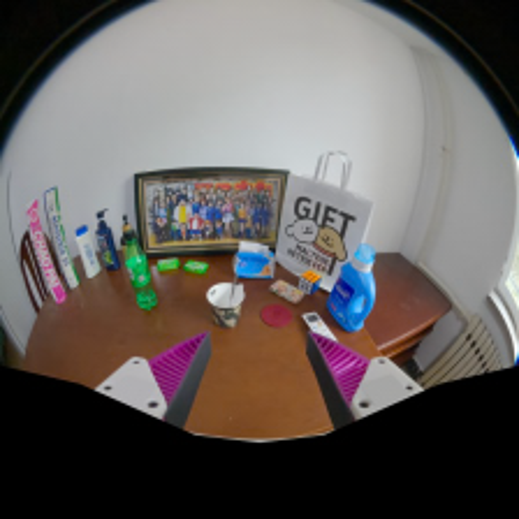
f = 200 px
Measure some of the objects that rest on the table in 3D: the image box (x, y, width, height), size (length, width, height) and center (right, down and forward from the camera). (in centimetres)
- paper cup: [206, 283, 40, 46], [9.6, 9.3, 9.2], [-9.3, 12.8, 52.5] cm

